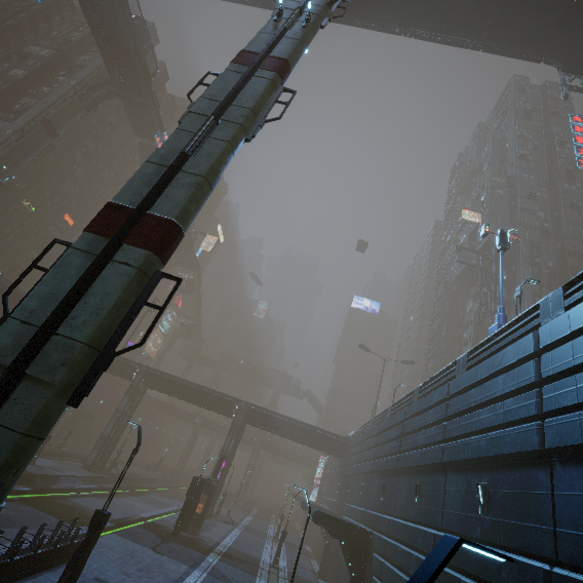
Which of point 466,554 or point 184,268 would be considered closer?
point 466,554

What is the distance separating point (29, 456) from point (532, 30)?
129ft

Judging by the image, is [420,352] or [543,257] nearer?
[543,257]

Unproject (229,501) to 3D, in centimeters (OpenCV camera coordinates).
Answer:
(-1095, 3710, 5826)

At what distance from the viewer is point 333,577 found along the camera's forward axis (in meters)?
26.5

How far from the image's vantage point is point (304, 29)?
14.4 m

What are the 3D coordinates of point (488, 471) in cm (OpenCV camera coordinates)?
(640, 585, 1060)

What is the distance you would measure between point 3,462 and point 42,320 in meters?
2.71

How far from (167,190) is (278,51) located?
8.53 m

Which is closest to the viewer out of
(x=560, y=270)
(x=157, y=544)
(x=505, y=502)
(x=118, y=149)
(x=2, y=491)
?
(x=2, y=491)

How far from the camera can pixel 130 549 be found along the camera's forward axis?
1809 centimetres

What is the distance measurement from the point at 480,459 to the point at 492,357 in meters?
3.55

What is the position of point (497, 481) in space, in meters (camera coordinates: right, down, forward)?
(6.32, 5.83, 9.99)

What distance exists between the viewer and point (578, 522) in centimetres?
695

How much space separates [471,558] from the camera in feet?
32.0

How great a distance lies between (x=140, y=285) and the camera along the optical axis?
7845mm

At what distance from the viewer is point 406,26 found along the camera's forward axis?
28.3 meters

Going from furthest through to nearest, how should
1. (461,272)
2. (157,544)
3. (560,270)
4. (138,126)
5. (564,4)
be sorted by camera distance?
(461,272) > (138,126) > (560,270) > (564,4) > (157,544)

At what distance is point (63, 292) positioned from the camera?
7470 millimetres

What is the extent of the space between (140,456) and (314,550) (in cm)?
5572

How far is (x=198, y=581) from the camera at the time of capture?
17.3 meters

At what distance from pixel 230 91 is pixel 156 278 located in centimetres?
755

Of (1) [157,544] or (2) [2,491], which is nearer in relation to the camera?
(2) [2,491]
